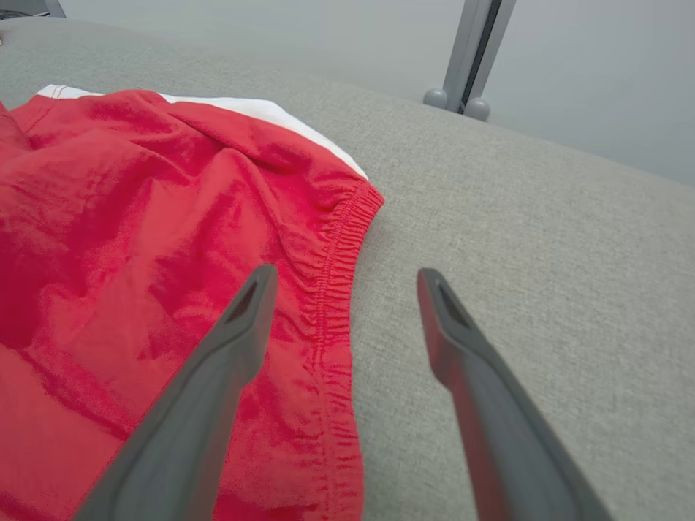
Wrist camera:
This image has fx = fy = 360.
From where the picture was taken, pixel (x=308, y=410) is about 137 millimeters away.
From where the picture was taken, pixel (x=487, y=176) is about 254 millimeters away.
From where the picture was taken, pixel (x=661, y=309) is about 190 millimeters away.
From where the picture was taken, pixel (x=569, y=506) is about 51 millimeters away.
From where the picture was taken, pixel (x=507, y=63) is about 505 millimeters away.
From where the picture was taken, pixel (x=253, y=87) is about 318 millimeters away.
